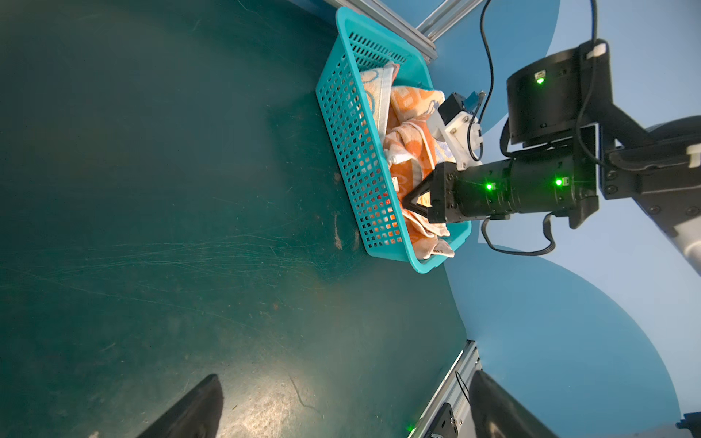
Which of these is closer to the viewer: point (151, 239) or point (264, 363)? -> Going with point (151, 239).
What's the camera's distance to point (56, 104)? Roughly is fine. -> About 19 cm from the camera.
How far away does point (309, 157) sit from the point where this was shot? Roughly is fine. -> Maybe 36 cm.
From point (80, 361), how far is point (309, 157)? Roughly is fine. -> They're about 29 cm apart.
